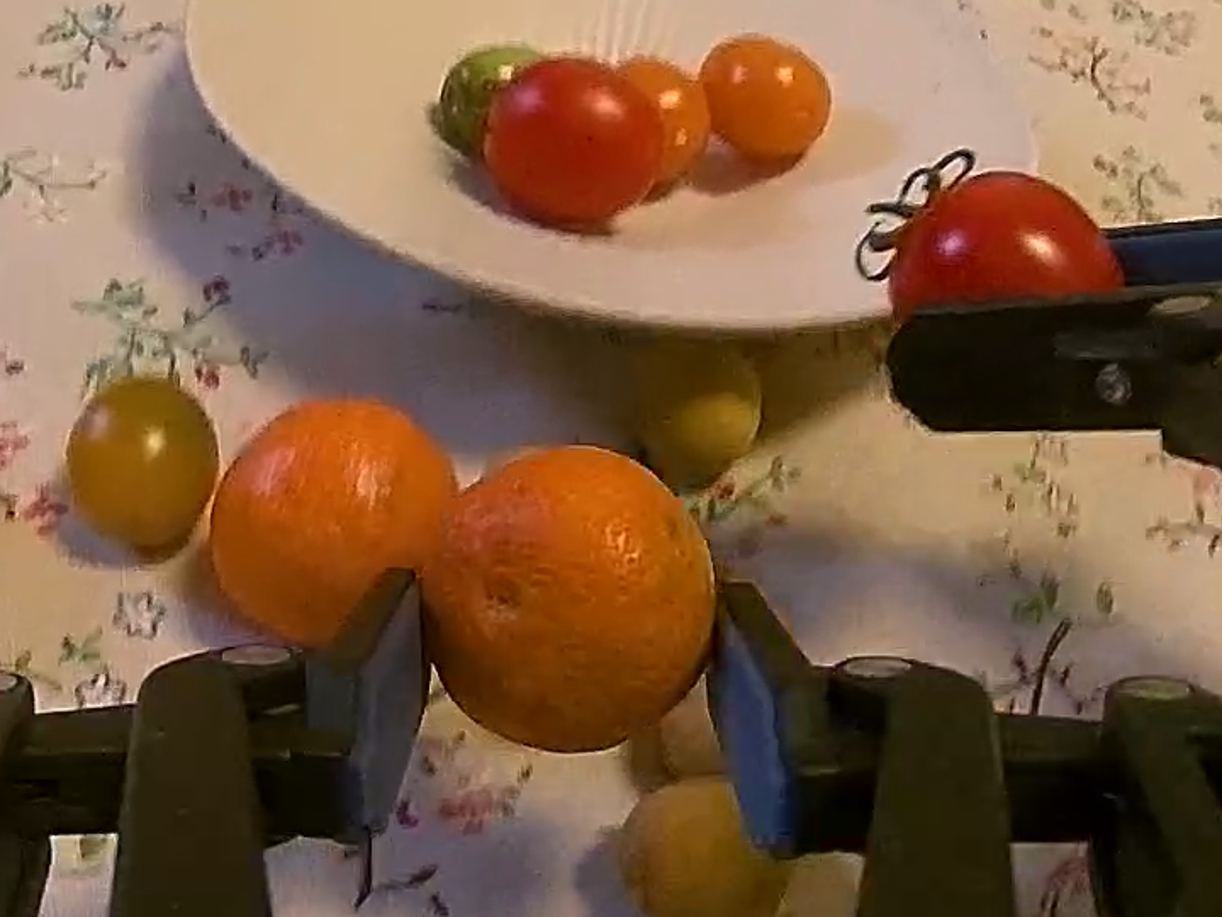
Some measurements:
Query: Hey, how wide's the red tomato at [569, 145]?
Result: 0.040 metres
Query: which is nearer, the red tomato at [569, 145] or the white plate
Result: The red tomato
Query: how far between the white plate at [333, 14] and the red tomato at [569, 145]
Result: 0.085 metres
